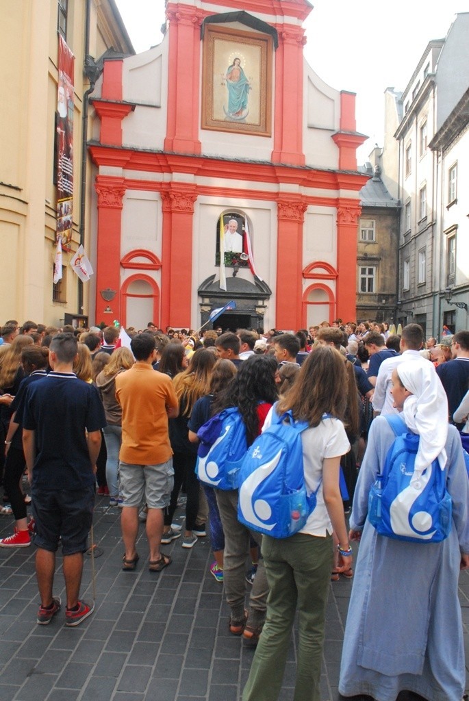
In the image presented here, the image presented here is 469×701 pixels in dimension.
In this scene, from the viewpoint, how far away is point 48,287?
51.9 ft

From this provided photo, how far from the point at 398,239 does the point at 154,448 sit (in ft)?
109

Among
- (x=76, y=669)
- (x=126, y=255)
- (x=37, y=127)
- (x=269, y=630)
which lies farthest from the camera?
(x=126, y=255)

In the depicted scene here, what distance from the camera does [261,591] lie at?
12.1 ft

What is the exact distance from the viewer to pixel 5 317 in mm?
13430

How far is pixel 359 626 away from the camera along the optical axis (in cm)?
307

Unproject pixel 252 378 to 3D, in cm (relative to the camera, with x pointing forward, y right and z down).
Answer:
(386, 13, 20)

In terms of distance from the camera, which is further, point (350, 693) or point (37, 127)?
point (37, 127)

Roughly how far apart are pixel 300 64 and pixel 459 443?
24635 mm

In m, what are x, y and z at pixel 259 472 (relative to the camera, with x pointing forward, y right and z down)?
(2.77, 0.12, 0.61)

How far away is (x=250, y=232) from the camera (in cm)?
2370

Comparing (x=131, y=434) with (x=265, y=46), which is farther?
(x=265, y=46)

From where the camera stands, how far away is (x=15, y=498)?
17.6ft

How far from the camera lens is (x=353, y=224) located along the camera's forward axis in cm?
2462

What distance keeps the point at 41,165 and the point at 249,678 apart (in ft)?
46.0

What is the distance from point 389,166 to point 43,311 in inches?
1175

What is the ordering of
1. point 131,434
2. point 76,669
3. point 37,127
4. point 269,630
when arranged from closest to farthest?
1. point 269,630
2. point 76,669
3. point 131,434
4. point 37,127

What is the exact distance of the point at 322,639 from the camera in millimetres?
2861

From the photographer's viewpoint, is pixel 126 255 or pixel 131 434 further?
pixel 126 255

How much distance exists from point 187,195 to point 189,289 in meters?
3.86

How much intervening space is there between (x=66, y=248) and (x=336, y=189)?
12.9 meters

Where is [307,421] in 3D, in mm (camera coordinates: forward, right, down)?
(2863, 382, 370)

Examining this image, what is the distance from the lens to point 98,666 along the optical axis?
3.46 metres
